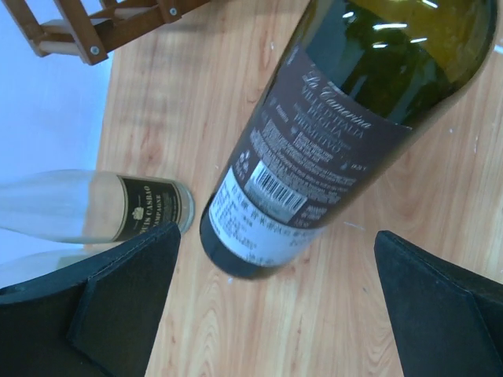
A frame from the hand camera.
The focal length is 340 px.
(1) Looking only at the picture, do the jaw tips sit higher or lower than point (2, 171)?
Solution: lower
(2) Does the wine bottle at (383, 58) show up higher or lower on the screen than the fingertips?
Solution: higher
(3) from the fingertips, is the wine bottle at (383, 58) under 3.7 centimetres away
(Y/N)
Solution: N
